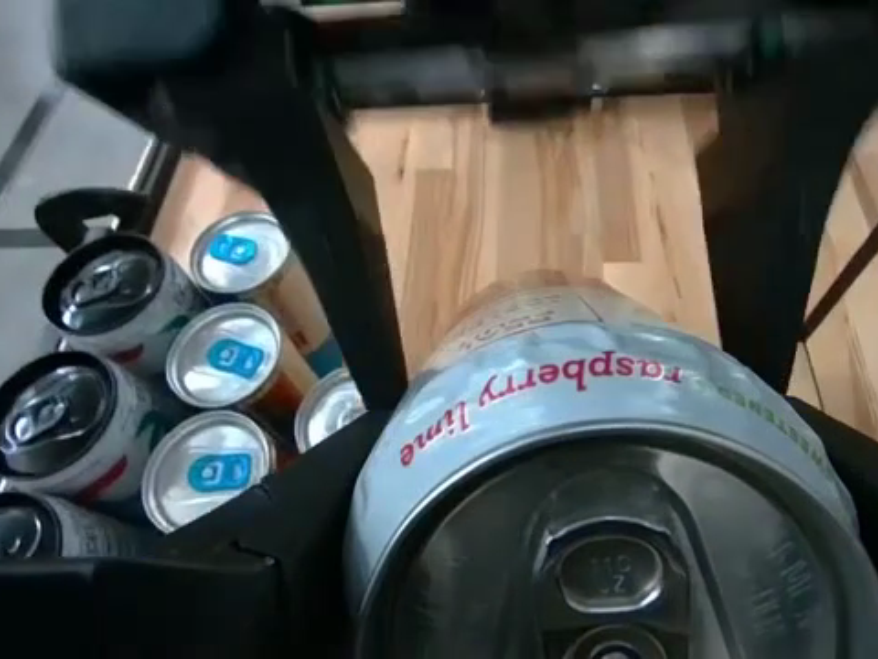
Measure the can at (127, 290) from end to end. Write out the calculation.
Real size ≈ 5.3 cm
Edge pixels: (86, 351), (157, 248)
Apparent size = √((157 - 86)² + (351 - 248)²) = 125 px
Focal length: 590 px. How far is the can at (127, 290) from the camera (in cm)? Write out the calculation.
Depth = focal length × real size / apparent size = 590 × 5.3 / 125 = 25.0 cm
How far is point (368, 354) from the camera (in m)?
0.124
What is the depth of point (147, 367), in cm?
25.7
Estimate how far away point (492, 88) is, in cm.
12.9
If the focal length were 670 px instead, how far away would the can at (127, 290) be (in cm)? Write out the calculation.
Depth = focal length × real size / apparent size = 670 × 5.3 / 125 = 28.4 cm
